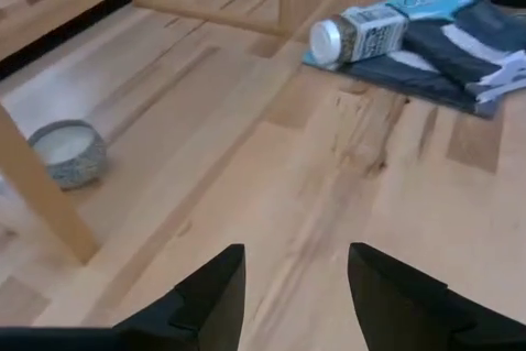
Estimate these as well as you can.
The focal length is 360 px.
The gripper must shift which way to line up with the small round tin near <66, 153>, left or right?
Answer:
left
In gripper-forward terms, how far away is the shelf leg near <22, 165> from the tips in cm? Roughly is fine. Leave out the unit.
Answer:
9
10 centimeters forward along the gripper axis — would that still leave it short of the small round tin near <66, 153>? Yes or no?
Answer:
yes
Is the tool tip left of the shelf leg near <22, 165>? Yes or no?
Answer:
no
